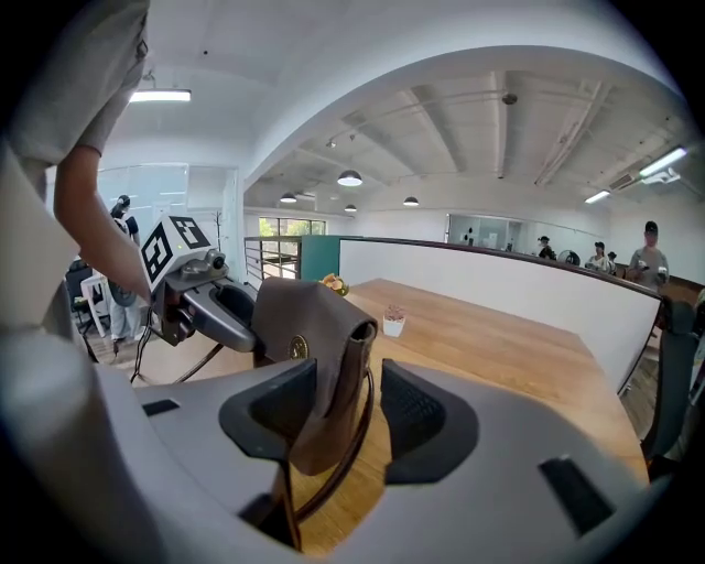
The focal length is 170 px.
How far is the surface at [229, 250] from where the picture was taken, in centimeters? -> 335.3 centimeters
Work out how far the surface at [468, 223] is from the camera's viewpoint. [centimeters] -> 492.7 centimeters
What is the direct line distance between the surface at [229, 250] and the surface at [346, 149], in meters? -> 3.849 meters
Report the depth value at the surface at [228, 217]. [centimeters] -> 310.1 centimeters
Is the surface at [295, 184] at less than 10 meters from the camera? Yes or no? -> yes
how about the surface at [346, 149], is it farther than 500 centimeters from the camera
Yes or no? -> no
